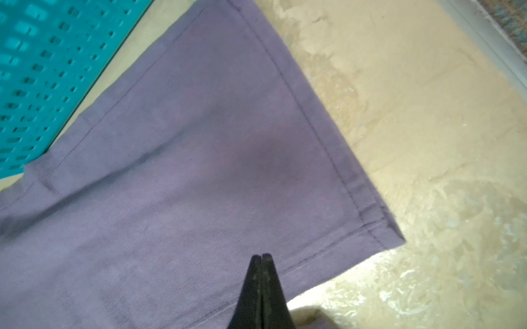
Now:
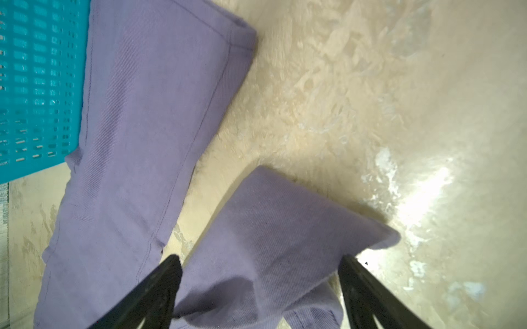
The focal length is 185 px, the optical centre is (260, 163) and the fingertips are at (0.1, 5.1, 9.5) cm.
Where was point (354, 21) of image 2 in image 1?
[470, 233]
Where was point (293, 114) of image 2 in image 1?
[379, 280]
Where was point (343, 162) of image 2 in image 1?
out of view
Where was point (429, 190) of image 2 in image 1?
out of view
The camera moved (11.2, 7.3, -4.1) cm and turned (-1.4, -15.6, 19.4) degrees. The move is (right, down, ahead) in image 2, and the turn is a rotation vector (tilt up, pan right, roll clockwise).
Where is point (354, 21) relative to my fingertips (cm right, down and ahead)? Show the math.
In image 1: (470, 233)
Lens distortion: small
Corrected for the turn = (470, 233) rotated by (1.4, 15.6, -19.4) degrees = (662, 140)
Shift in x = 662 - 354 = 308 px
Pixels from centre = 662 - 260 = 402 px
Depth = (focal length * move right - pixels from centre * move ahead) / shift = (185 * 11.2 - 402 * (-4.1)) / 308 = (2072 - (-1648.2)) / 308 = 3720.2 / 308 = 12.1 cm
Right of the camera ≈ 6.2 cm
Down from the camera ≈ -8.6 cm
From the fingertips = (right, down, depth) - fingertips = (6.2, -8.6, 12.1) - (0.1, 5.1, 9.5) = (6.1, -13.7, 2.6) cm
Is that point where the fingertips would close? no
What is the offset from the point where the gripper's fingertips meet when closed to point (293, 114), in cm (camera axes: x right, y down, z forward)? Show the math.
In image 1: (379, 280)
Lens distortion: small
Corrected for the turn = (379, 280) rotated by (1.4, 15.6, -19.4) degrees = (511, 239)
Shift in x = 511 - 293 = 218 px
Pixels from centre = 511 - 260 = 251 px
Depth = (focal length * move right - pixels from centre * move ahead) / shift = (185 * 11.2 - 251 * (-4.1)) / 218 = (2072 - (-1029.1)) / 218 = 3101.1 / 218 = 14.2 cm
Right of the camera ≈ 2.6 cm
Down from the camera ≈ -3.5 cm
From the fingertips = (right, down, depth) - fingertips = (2.6, -3.5, 14.2) - (0.1, 5.1, 9.5) = (2.5, -8.6, 4.7) cm
Is that point where the fingertips would close? no
